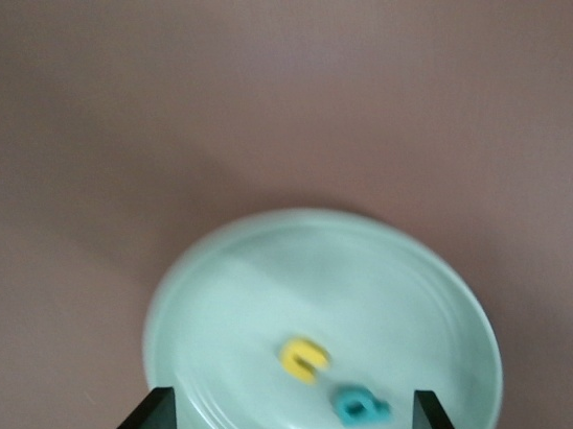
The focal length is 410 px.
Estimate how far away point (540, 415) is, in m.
0.241
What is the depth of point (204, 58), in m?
0.204
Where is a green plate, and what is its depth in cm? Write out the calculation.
Position in the image: (406, 283)
Opposite edges: (143, 355), (499, 355)
Size in the image = 499 - 143 = 356 px
True size ≈ 19.6 cm
Distance from the camera = focal length × true size / size in the image = 410 × 19.6 / 356 = 22.6 cm
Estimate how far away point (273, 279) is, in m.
0.228
